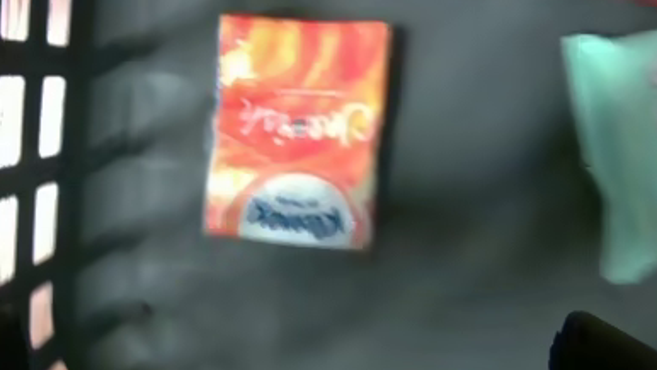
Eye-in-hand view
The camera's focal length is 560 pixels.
I want to know how far the orange foil snack packet at (302,69) is from the camera. Give it in m. -> 0.17
Quick check: width of the orange foil snack packet at (302,69)? Give it in m. -> 0.05
